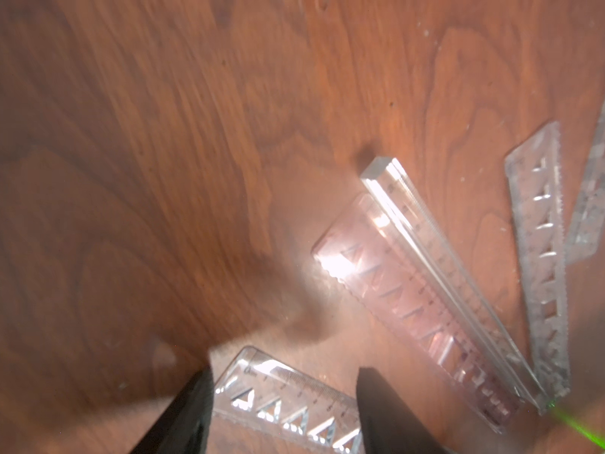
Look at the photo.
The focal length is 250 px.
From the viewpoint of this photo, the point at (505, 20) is 3.9 in away.
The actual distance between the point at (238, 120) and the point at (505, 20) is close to 4.1 in.
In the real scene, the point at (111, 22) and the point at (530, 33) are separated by 5.6 in, point to point.
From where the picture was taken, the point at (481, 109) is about 4.2 in away.
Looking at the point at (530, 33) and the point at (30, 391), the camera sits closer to the point at (30, 391).
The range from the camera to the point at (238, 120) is 3.0 in.
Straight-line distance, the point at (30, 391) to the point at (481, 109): 7.2 in.
